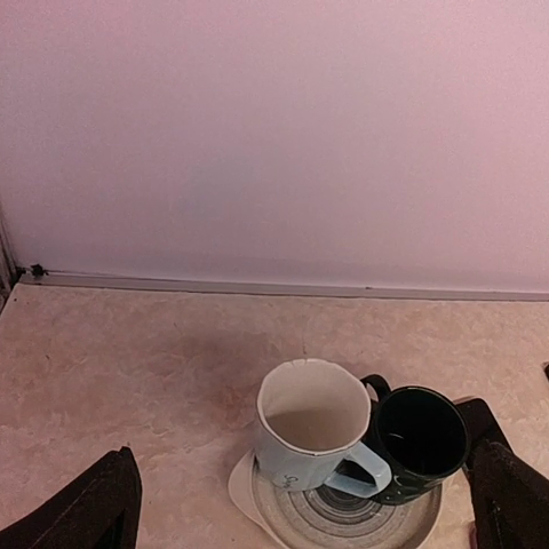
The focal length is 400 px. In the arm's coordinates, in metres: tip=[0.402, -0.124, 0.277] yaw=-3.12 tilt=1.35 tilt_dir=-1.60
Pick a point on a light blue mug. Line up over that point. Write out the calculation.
Light blue mug: pixel (313, 408)
Going straight down, the gripper lands: below the picture
Error right in the picture ≈ 0.047 m
Error up in the picture ≈ 0.140 m
Picture right, in the arm's axes = (cos(yaw), sin(yaw)) = (cos(-3.12), sin(-3.12)) = (-1.000, -0.022)
Picture up, in the arm's axes = (-sin(yaw), cos(yaw)) = (0.022, -1.000)
Move = error right × picture right + error up × picture up = 0.047 × (-1.000, -0.022) + 0.140 × (0.022, -1.000) = (-0.044, -0.141) m
Goal = tip + move = (0.402, -0.124) + (-0.044, -0.141) = (0.358, -0.265) m
Length of the move = √((-0.044)² + (-0.141)²) = 0.148 m
Lined up before moving (within 0.02 m)? 0.148 ≥ 0.02, so no
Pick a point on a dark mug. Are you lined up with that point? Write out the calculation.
Dark mug: pixel (418, 431)
Going straight down, the gripper lands: below the picture
Error right in the picture ≈ 0.154 m
Error up in the picture ≈ 0.137 m
Picture right, in the arm's axes = (cos(yaw), sin(yaw)) = (cos(-3.12), sin(-3.12)) = (-1.000, -0.022)
Picture up, in the arm's axes = (-sin(yaw), cos(yaw)) = (0.022, -1.000)
Move = error right × picture right + error up × picture up = 0.154 × (-1.000, -0.022) + 0.137 × (0.022, -1.000) = (-0.151, -0.140) m
Goal = tip + move = (0.402, -0.124) + (-0.151, -0.140) = (0.251, -0.264) m
Length of the move = √((-0.151)² + (-0.140)²) = 0.206 m
Lined up (within 0.02 m)? 0.206 ≥ 0.02, so no
